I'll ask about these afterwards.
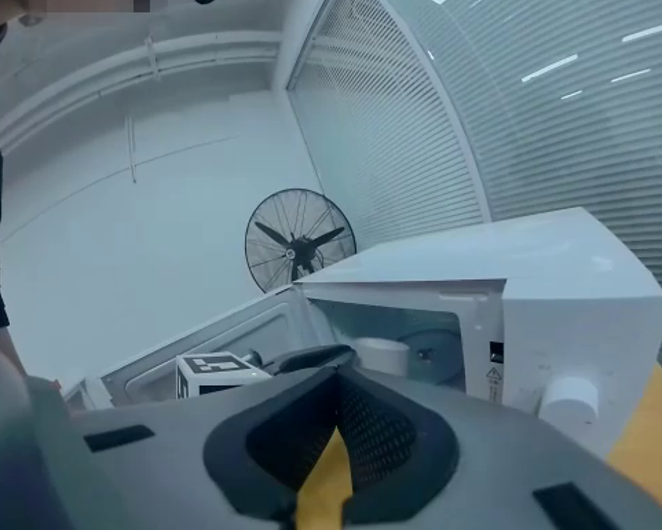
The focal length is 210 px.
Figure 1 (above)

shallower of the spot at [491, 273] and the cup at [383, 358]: spot at [491, 273]
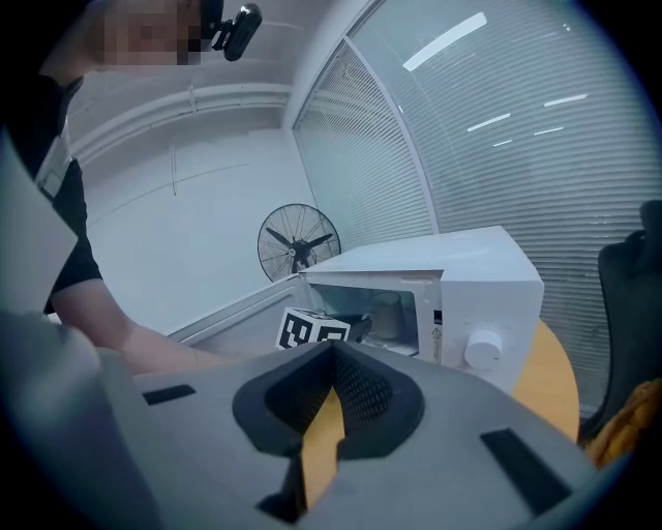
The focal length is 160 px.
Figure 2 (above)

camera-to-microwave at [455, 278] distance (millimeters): 126
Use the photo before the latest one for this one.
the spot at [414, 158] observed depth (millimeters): 772
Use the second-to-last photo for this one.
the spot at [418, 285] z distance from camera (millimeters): 181
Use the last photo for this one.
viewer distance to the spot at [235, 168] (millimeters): 1355
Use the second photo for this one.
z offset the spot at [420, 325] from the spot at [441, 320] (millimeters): 28
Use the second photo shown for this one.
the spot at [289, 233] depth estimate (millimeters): 1289
